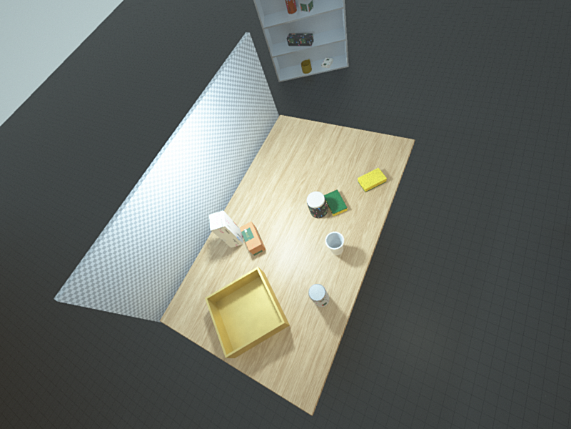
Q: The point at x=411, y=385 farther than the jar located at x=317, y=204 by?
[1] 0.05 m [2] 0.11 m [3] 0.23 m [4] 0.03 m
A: [3] 0.23 m
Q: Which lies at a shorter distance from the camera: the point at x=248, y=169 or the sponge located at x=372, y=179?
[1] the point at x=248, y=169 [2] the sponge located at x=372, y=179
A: [2] the sponge located at x=372, y=179
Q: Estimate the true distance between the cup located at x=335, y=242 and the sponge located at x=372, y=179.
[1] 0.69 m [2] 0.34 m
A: [2] 0.34 m
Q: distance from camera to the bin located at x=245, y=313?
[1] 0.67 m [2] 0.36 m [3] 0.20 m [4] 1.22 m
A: [4] 1.22 m
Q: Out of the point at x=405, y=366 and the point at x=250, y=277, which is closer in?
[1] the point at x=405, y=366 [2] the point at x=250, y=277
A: [2] the point at x=250, y=277
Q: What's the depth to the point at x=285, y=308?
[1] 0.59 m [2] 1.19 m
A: [2] 1.19 m
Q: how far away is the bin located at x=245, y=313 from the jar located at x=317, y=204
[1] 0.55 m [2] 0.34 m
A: [1] 0.55 m
